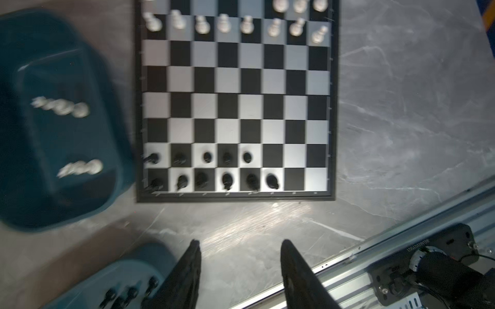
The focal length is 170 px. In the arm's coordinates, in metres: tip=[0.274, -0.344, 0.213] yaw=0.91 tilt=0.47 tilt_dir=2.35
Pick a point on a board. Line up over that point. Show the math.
Board: at (227, 80)
Where the gripper would land: (231, 186)
Error right in the image ≈ -0.006 m
Error up in the image ≈ 0.153 m
Image right, in the arm's axes = (cos(yaw), sin(yaw)) = (cos(0.91), sin(0.91)) = (0.614, 0.790)
Image up, in the arm's axes = (-sin(yaw), cos(yaw)) = (-0.790, 0.614)
Move = error right * image right + error up * image up = -0.006 * (0.614, 0.790) + 0.153 * (-0.790, 0.614) = (-0.125, 0.089) m
Goal = tip + move = (0.274, -0.344) + (-0.125, 0.089) = (0.149, -0.255) m
Distance to move = sqrt((-0.125)^2 + 0.089^2) = 0.153 m
Lined up before the move (within 0.02 m)? 0.153 >= 0.02, so no
